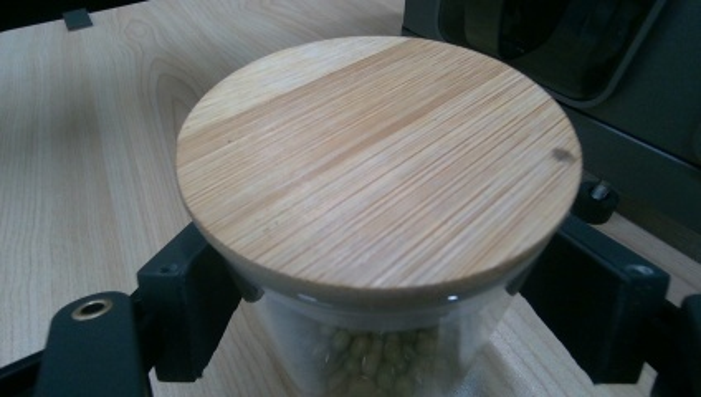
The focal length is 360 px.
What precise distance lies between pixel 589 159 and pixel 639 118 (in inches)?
1.20

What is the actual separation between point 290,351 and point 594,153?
18.0cm

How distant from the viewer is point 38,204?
19.7 cm

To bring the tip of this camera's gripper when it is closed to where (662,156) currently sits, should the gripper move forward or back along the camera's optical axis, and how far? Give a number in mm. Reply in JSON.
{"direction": "forward", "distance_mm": 43}

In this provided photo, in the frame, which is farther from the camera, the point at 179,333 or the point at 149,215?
the point at 149,215

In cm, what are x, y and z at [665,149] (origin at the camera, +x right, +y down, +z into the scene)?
(13.6, -2.1, 15.4)

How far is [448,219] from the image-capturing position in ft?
0.198

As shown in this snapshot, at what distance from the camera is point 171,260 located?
6.8 centimetres

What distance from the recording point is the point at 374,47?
3.45 inches

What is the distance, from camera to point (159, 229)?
17.9 centimetres

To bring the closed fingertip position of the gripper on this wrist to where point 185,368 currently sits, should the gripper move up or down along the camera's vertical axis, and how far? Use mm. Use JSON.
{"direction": "down", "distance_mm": 26}

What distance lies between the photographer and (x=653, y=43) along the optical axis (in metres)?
0.144

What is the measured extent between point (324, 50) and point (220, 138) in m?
0.037

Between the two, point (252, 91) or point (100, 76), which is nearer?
point (252, 91)

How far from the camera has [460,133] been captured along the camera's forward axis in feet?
0.246

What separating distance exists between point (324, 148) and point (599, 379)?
6.9 centimetres

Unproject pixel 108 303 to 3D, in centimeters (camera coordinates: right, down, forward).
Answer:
(-4.2, 1.8, 6.1)

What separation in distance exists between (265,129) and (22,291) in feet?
0.545

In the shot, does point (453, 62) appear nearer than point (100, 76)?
Yes

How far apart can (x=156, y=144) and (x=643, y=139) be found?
0.268 m

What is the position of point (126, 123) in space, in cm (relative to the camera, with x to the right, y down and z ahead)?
(-15.9, -5.3, 25.4)

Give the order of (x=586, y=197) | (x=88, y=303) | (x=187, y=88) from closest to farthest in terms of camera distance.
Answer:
(x=88, y=303), (x=586, y=197), (x=187, y=88)

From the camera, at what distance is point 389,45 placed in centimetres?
8.7

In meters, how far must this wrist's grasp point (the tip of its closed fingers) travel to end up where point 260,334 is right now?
0.069

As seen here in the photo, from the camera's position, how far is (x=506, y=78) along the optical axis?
0.245 ft

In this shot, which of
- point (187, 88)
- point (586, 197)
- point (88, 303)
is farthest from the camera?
point (187, 88)

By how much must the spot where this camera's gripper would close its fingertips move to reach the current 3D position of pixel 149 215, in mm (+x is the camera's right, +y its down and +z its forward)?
(-113, 3, 73)
